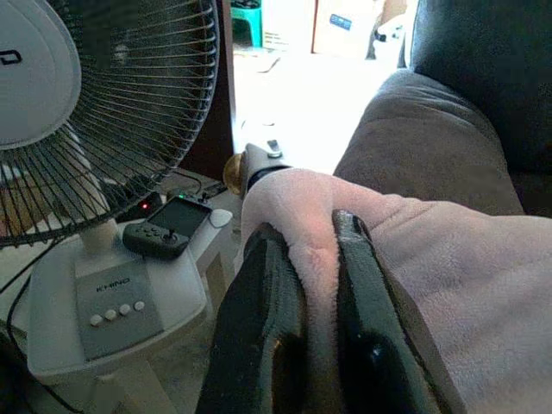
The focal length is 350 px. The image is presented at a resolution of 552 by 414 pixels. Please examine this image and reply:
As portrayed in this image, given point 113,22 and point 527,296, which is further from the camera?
point 113,22

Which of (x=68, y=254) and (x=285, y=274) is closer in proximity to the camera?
(x=285, y=274)

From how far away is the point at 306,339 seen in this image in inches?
2.40

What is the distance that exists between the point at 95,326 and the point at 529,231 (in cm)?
49.1

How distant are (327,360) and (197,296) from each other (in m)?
0.481

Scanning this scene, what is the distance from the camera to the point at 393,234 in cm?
10.7

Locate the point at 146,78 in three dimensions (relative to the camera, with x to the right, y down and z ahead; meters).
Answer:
(-0.113, -0.112, 0.302)

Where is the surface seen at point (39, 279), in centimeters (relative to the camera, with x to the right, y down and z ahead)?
(-35.7, 10.9, 52.4)

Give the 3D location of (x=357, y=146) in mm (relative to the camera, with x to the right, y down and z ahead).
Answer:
(115, -87, 499)

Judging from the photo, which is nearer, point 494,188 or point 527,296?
point 527,296

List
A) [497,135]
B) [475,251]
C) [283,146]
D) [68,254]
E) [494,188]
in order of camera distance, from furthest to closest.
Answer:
[283,146]
[497,135]
[68,254]
[494,188]
[475,251]

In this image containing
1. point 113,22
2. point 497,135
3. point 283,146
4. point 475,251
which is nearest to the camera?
point 475,251

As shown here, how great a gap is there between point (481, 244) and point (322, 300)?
0.061 meters

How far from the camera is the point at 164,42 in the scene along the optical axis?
297 millimetres

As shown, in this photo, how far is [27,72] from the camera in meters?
0.200

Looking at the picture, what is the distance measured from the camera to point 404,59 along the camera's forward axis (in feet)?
2.474

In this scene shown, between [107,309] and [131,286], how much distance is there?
0.137ft

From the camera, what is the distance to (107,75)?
0.928 feet

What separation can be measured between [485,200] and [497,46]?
1.244 feet

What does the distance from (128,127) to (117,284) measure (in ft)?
0.906

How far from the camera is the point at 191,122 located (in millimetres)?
333

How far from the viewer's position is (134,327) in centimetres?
45.8

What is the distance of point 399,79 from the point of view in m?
0.696
